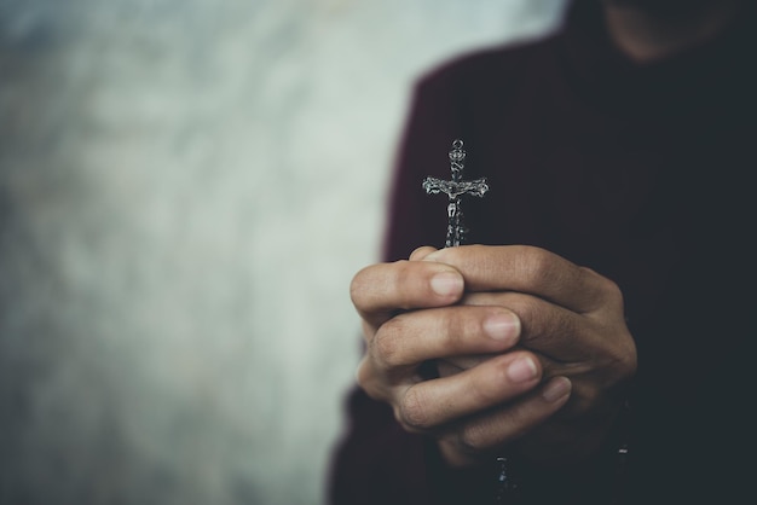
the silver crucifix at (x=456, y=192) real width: 0.9 inches
